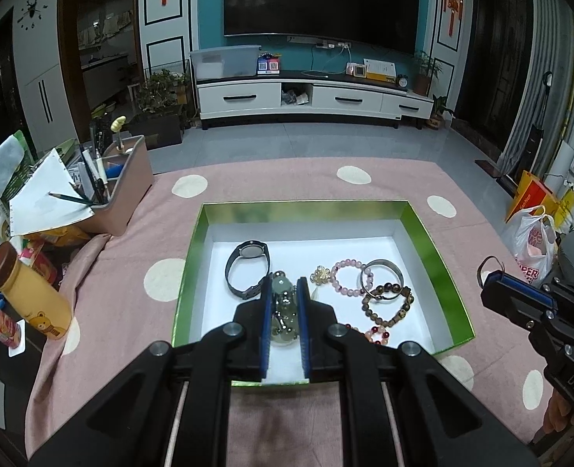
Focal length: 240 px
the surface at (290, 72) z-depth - 1.6 meters
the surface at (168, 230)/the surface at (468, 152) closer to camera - the surface at (168, 230)
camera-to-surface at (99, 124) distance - 0.3 meters
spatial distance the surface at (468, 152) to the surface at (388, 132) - 0.9 meters
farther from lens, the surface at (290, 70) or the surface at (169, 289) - the surface at (290, 70)
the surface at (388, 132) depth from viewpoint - 1.8 meters
